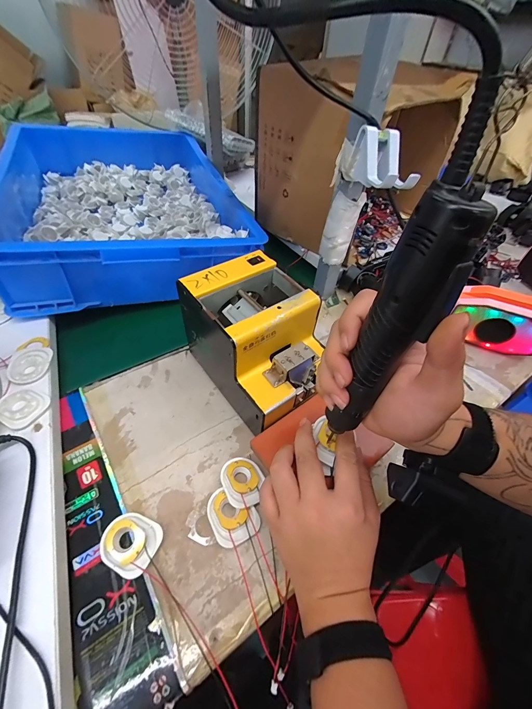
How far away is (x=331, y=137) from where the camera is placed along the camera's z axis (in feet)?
1.51

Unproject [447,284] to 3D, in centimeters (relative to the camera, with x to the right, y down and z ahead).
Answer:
(9.9, -3.8, 16.2)

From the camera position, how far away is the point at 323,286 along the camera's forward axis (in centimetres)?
54.4

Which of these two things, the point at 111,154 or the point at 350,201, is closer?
the point at 350,201

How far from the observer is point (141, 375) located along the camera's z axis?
0.43 m

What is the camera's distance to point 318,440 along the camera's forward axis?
1.048 ft

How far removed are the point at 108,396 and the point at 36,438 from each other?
0.298 feet

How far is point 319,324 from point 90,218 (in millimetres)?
512

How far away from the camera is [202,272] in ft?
1.19

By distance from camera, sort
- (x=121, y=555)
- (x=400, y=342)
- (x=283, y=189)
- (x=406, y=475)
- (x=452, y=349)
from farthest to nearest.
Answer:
(x=283, y=189) > (x=121, y=555) > (x=406, y=475) > (x=400, y=342) > (x=452, y=349)

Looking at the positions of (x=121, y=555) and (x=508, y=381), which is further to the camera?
(x=508, y=381)

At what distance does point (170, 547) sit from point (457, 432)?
29.5 centimetres

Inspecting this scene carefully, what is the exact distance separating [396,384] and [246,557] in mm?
232

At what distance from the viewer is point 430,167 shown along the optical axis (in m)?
0.68

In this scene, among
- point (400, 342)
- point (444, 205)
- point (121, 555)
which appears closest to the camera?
point (444, 205)

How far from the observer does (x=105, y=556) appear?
29.2 cm

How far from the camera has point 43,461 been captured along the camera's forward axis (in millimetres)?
330

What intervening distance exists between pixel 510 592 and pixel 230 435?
1.332 ft

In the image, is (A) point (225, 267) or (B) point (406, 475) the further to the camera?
(A) point (225, 267)

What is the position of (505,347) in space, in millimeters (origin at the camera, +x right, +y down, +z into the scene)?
(386, -11, 480)

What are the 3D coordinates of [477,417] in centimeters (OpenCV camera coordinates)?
(17.5, 5.2, 24.6)

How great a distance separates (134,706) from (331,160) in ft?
2.22

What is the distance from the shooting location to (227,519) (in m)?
0.31
